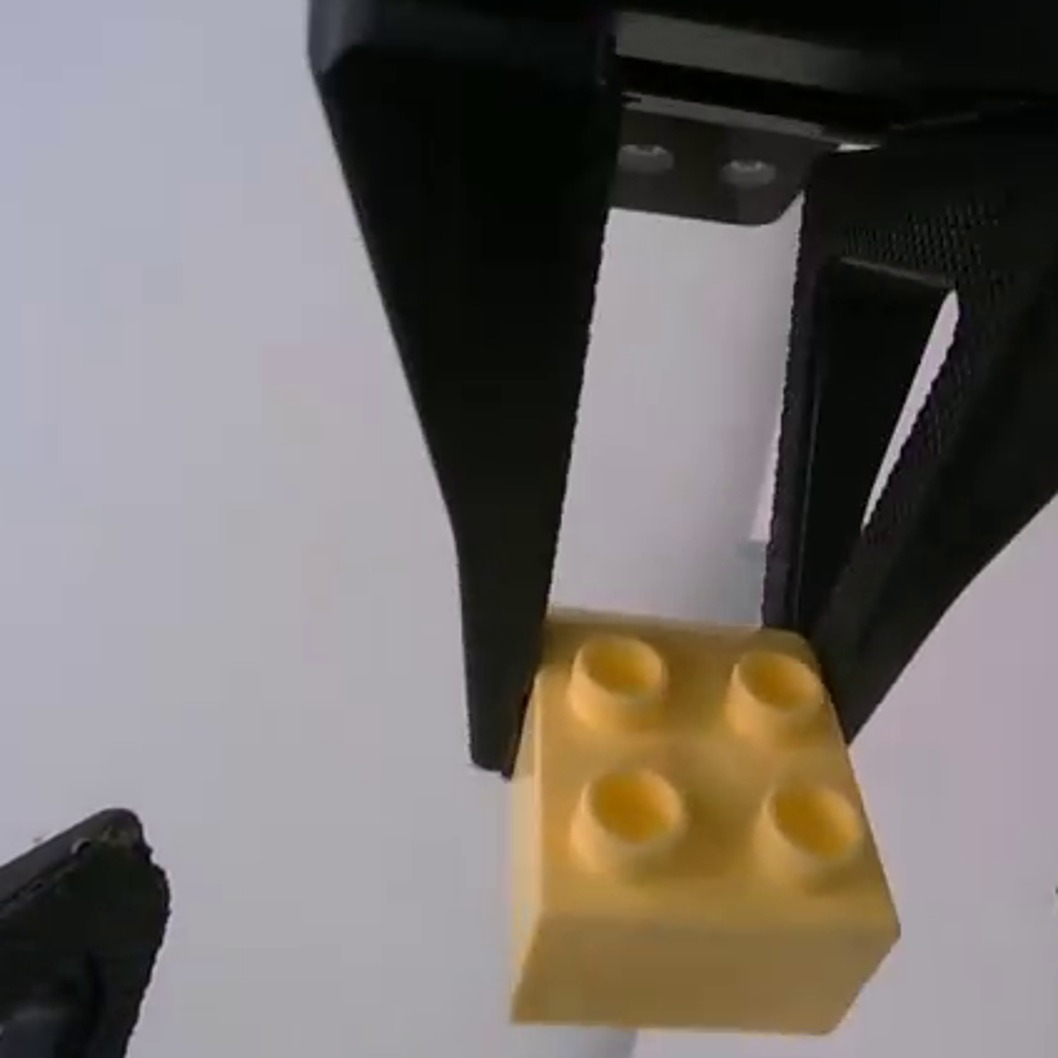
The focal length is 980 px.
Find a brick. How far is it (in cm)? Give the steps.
Position in the image: (699, 827)
Endpoints: (700, 1029), (713, 627)
Size in pixels = sqrt((713 - 700)^2 + (1029 - 627)^2) = 402 px
Actual size ≈ 3.7 cm
Depth = focal length * actual size / size in pixels = 980 * 3.7 / 402 = 9.0 cm
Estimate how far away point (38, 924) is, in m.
0.075
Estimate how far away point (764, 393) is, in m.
0.489
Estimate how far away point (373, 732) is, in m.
0.429
